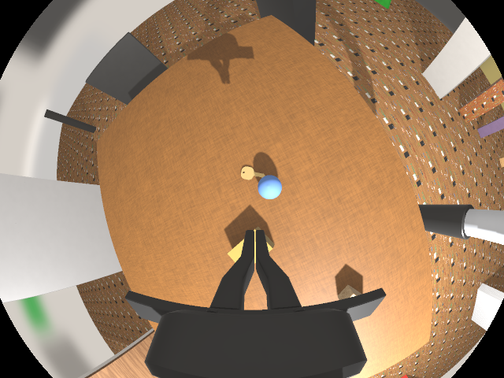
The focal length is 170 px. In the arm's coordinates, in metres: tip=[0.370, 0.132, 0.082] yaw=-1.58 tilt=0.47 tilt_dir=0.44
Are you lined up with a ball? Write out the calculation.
Ball: at (269, 186)
Where the gripper would land: (275, 217)
Offset right in the picture ≈ -0.005 m
Offset up in the picture ≈ 0.050 m
Picture right, in the arm's axes = (cos(yaw), sin(yaw)) = (cos(-1.58), sin(-1.58)) = (-0.009, -1.000)
Picture up, in the arm's axes = (-sin(yaw), cos(yaw)) = (1.000, -0.009)
Move = offset right × picture right + offset up × picture up = -0.005 × (-0.009, -1.000) + 0.050 × (1.000, -0.009) = (0.050, 0.005) m
Target = tip + move = (0.370, 0.132) + (0.050, 0.005) = (0.420, 0.137) m
Distance to move = √(0.050² + 0.005²) = 0.050 m
Lined up (within 0.02 m)? 0.050 ≥ 0.02, so no
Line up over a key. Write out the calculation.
Key: at (250, 173)
Where the gripper would land: (275, 217)
Offset right in the picture ≈ -0.046 m
Offset up in the picture ≈ 0.080 m
Picture right, in the arm's axes = (cos(yaw), sin(yaw)) = (cos(-1.58), sin(-1.58)) = (-0.009, -1.000)
Picture up, in the arm's axes = (-sin(yaw), cos(yaw)) = (1.000, -0.009)
Move = offset right × picture right + offset up × picture up = -0.046 × (-0.009, -1.000) + 0.080 × (1.000, -0.009) = (0.080, 0.045) m
Target = tip + move = (0.370, 0.132) + (0.080, 0.045) = (0.450, 0.177) m
Distance to move = √(0.080² + 0.045²) = 0.092 m
Lined up to begin with (within 0.02 m)? 0.092 ≥ 0.02, so no
